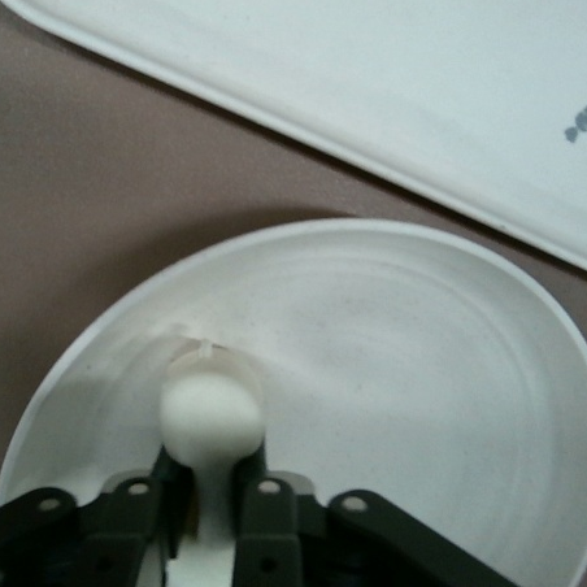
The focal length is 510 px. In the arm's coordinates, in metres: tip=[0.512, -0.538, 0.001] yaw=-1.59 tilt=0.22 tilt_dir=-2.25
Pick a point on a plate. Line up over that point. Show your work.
Plate: at (438, 353)
Where the gripper would land: (215, 471)
Error right in the image: about 0.074 m
Error up in the image: about 0.035 m
Image right, in the arm's axes = (cos(yaw), sin(yaw)) = (cos(-1.59), sin(-1.59)) = (-0.019, -1.000)
Image up, in the arm's axes = (-sin(yaw), cos(yaw)) = (1.000, -0.019)
Move = error right * image right + error up * image up = 0.074 * (-0.019, -1.000) + 0.035 * (1.000, -0.019) = (0.034, -0.075) m
Goal = tip + move = (0.512, -0.538) + (0.034, -0.075) = (0.546, -0.613) m
Distance to move = sqrt(0.034^2 + (-0.075)^2) = 0.082 m
Already lined up (within 0.02 m)? 0.082 >= 0.02, so no
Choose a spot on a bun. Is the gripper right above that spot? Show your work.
Bun: at (211, 413)
Where the gripper would land: (215, 471)
Error right in the image: about -0.004 m
Error up in the image: about 0.034 m
Image right, in the arm's axes = (cos(yaw), sin(yaw)) = (cos(-1.59), sin(-1.59)) = (-0.019, -1.000)
Image up, in the arm's axes = (-sin(yaw), cos(yaw)) = (1.000, -0.019)
Move = error right * image right + error up * image up = -0.004 * (-0.019, -1.000) + 0.034 * (1.000, -0.019) = (0.034, 0.003) m
Goal = tip + move = (0.512, -0.538) + (0.034, 0.003) = (0.546, -0.535) m
Distance to move = sqrt(0.034^2 + 0.003^2) = 0.034 m
Lined up (within 0.02 m)? 0.034 >= 0.02, so no
